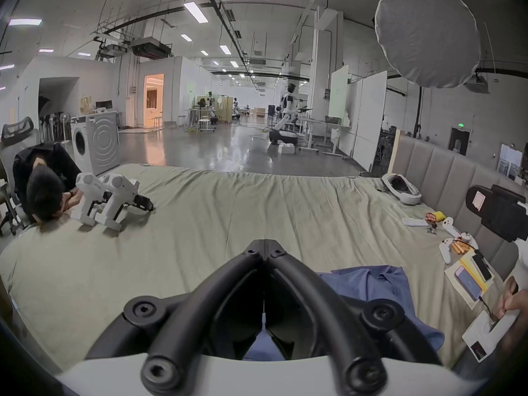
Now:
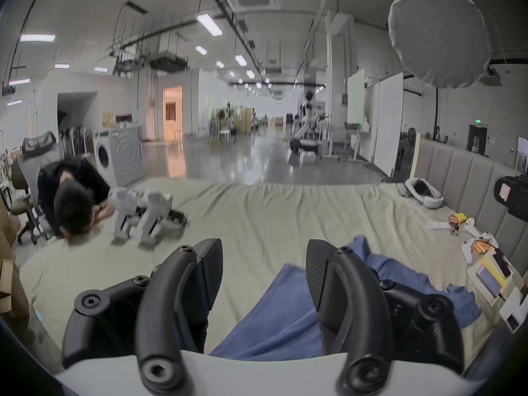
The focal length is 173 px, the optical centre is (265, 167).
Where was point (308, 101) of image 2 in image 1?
[289, 94]
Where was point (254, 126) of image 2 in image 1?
[235, 116]
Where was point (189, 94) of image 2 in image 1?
[171, 82]
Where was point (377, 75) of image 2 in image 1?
[362, 73]
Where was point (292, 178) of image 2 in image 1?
[271, 168]
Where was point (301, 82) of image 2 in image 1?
[285, 75]
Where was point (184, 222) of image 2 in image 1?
[150, 208]
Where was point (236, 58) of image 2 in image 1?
[221, 47]
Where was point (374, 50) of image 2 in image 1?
[361, 48]
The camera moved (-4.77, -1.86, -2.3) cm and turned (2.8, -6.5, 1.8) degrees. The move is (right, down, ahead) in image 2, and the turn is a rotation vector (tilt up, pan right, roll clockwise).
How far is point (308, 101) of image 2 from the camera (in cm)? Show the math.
Match in image 1: (289, 94)
Lens distortion: too large to triangulate
Estimated depth ≈ 387.6 cm
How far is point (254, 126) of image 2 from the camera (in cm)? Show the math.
Match in image 1: (235, 116)
Lens distortion: small
Corrected for the turn = (235, 116) rotated by (-2.8, 6.5, -1.8) degrees = (254, 126)
Parallax in x = 254 - 254 = 0 px, too small to triangulate
Estimated depth ≈ 673.7 cm
